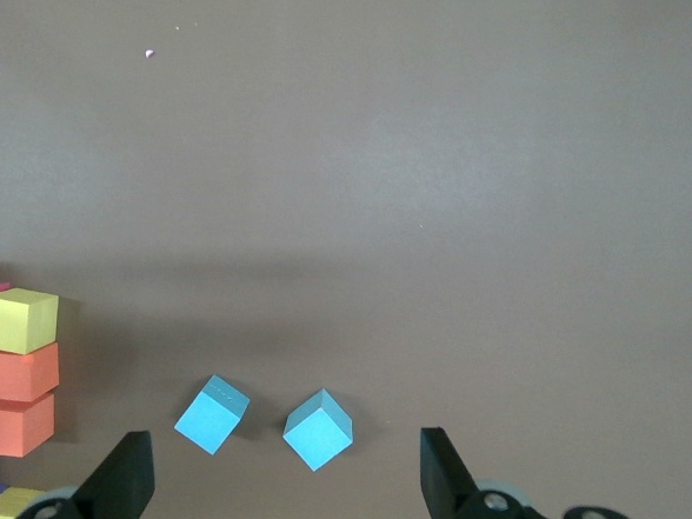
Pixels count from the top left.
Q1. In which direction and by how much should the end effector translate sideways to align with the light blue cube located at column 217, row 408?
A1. That's 4.2 inches left.

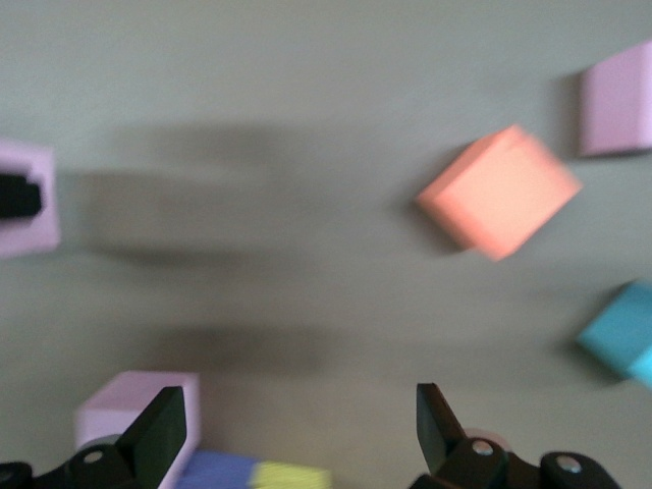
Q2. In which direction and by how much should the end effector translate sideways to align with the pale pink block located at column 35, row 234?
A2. That's 7.3 inches left.

